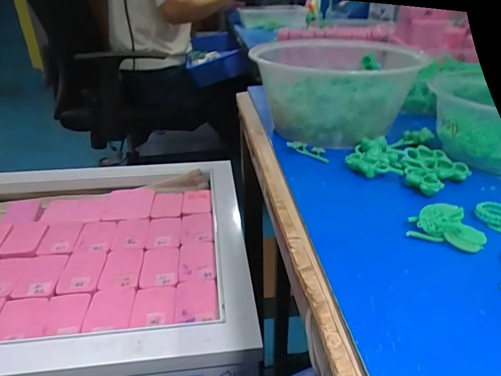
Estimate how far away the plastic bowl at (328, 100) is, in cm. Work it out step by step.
Endpoints: (248, 57), (429, 57)
Physical span ≈ 19.0 cm
Span in the image = 429 − 248 = 181 px
Focal length ≈ 380 px
Depth = focal length × physical span ÷ span in the image = 380 × 19.0 ÷ 181 = 39.9 cm
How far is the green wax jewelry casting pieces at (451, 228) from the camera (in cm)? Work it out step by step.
Endpoints: (408, 218), (487, 239)
Physical span ≈ 5.2 cm
Span in the image = √((487 − 408)² + (239 − 218)²) = 82 px
Depth = focal length × physical span ÷ span in the image = 380 × 5.2 ÷ 82 = 24.1 cm
